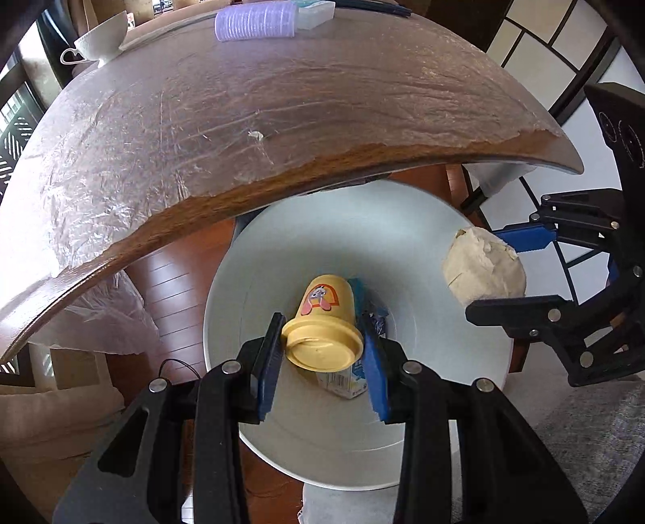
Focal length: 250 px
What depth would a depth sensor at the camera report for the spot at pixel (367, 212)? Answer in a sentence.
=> The depth is 0.22 m.
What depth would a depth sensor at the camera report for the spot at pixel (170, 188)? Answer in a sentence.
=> The depth is 0.08 m.
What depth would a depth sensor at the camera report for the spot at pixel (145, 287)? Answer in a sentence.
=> The depth is 0.84 m.
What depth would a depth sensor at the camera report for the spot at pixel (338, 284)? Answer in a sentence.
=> The depth is 0.13 m.
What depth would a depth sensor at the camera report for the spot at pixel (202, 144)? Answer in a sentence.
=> The depth is 0.09 m.
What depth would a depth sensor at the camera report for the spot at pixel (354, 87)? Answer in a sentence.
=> The depth is 0.11 m.
